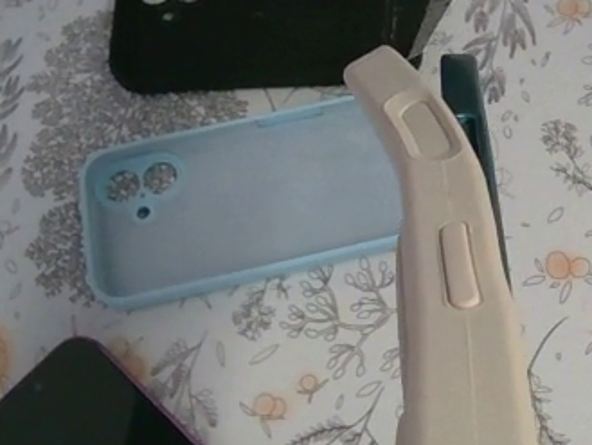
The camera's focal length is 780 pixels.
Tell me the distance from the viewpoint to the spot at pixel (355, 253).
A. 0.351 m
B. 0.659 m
A
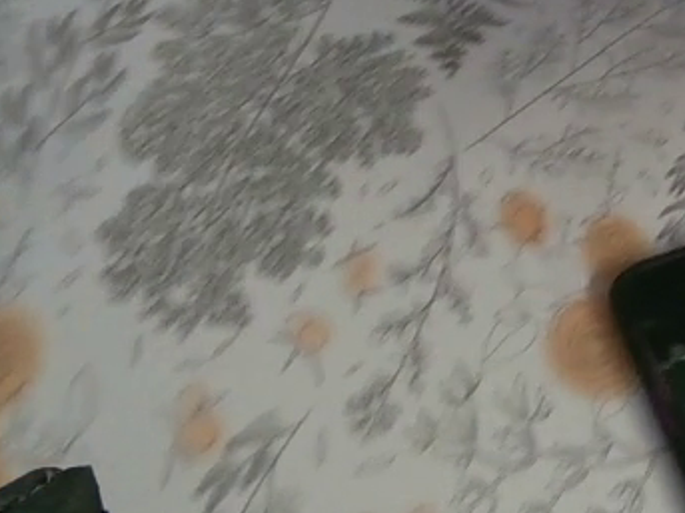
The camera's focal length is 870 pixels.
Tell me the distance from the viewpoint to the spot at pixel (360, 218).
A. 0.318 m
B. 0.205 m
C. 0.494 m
A
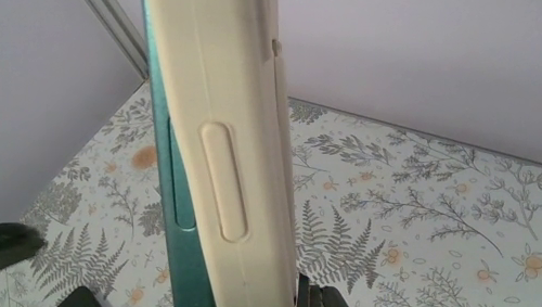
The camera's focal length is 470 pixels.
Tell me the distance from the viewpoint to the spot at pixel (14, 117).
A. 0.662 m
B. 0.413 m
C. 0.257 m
A
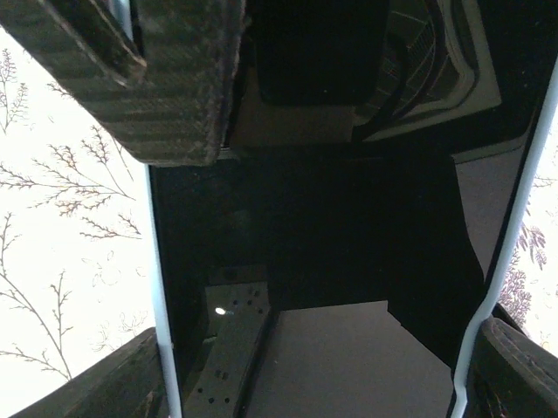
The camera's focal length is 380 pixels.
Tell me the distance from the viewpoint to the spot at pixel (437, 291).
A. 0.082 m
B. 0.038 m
A
